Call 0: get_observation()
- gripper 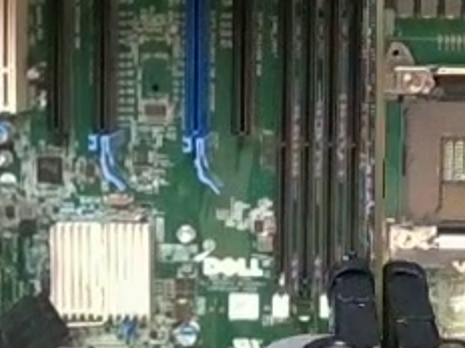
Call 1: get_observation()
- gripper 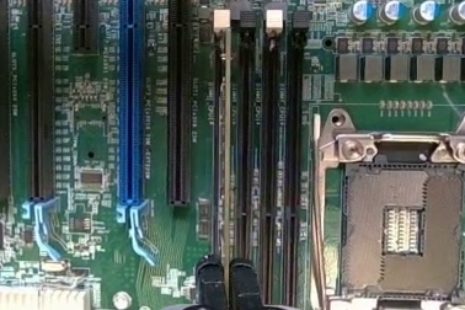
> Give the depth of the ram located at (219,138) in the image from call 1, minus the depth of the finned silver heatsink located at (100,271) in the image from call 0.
-13.7 centimeters
